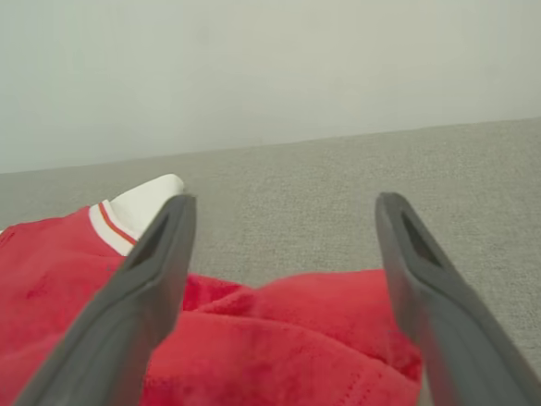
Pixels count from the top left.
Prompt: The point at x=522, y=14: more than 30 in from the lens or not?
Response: No

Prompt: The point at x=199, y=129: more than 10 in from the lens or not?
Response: Yes

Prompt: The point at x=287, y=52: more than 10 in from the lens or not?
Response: Yes

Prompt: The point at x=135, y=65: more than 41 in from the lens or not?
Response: No

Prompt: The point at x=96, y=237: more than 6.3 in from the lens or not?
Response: Yes

